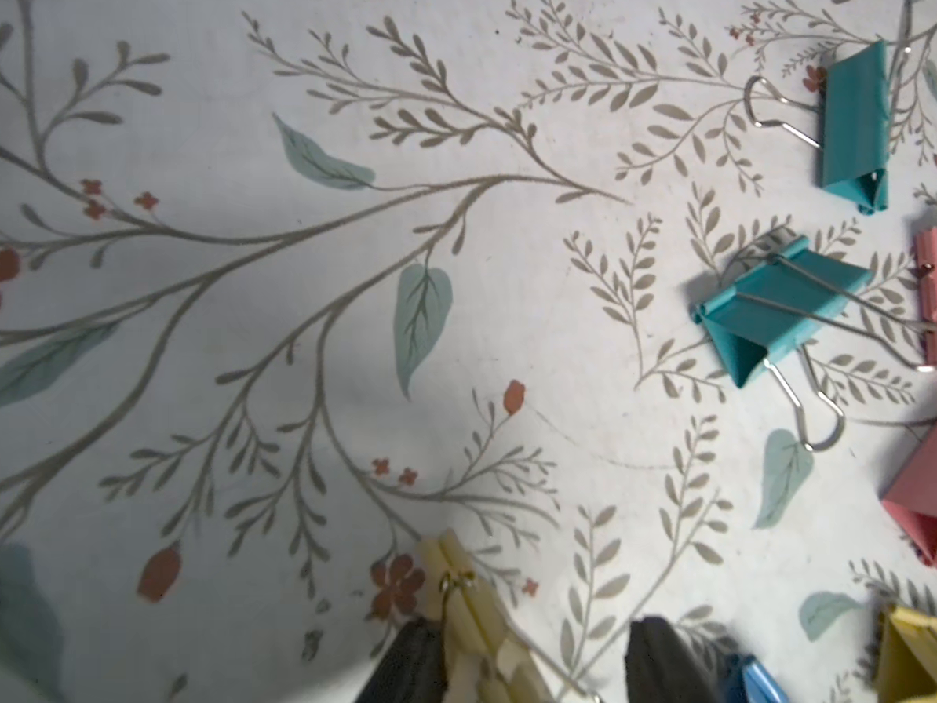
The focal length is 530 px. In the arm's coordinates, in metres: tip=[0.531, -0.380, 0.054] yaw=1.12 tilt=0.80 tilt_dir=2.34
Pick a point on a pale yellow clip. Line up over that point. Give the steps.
Pale yellow clip: at (484, 651)
Where the gripper would land: (528, 644)
Offset right in the picture ≈ -0.009 m
Offset up in the picture ≈ 0.000 m
Picture right, in the arm's axes = (cos(yaw), sin(yaw)) = (cos(1.12), sin(1.12)) = (0.436, 0.900)
Picture up, in the arm's axes = (-sin(yaw), cos(yaw)) = (-0.900, 0.436)
Move = offset right * picture right + offset up * picture up = -0.009 * (0.436, 0.900) + 0.000 * (-0.900, 0.436) = (-0.004, -0.008) m
Target = tip + move = (0.531, -0.380) + (-0.004, -0.008) = (0.527, -0.388) m
Distance to move = sqrt((-0.004)^2 + (-0.008)^2) = 0.009 m
Lined up to begin with (within 0.02 m)? 0.009 < 0.02, so yes
